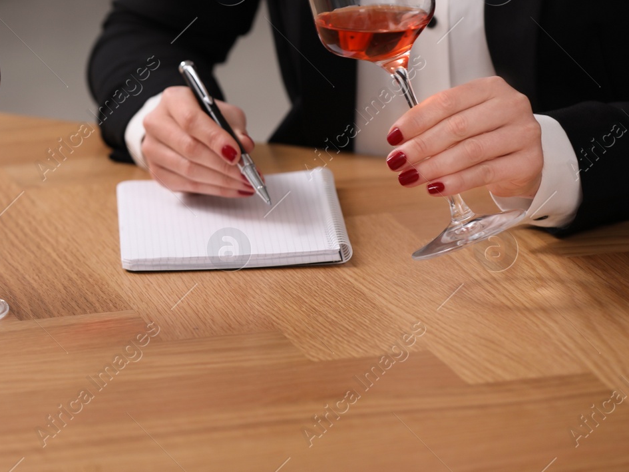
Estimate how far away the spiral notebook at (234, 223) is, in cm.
152.5
